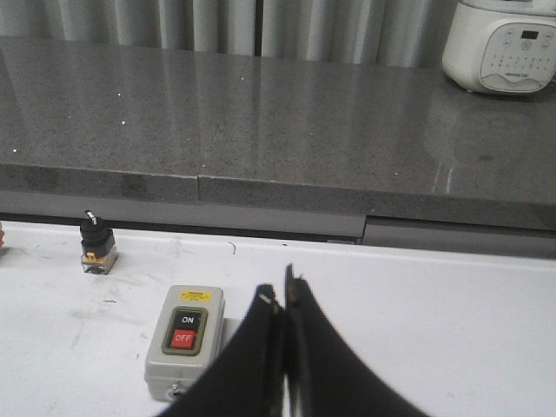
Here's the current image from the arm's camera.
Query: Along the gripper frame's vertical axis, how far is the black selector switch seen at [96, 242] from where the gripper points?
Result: 14.9 cm down
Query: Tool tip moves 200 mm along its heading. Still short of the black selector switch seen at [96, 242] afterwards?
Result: yes
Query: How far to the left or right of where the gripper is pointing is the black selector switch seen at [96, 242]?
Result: 20.9 cm left
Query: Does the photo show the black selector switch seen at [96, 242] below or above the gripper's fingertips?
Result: above
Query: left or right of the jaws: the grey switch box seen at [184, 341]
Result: left
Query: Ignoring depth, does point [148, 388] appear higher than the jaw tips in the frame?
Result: no
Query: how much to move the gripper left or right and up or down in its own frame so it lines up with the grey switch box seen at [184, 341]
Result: 8.3 cm left, 17.7 cm down
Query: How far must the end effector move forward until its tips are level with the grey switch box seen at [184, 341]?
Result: 20.7 cm
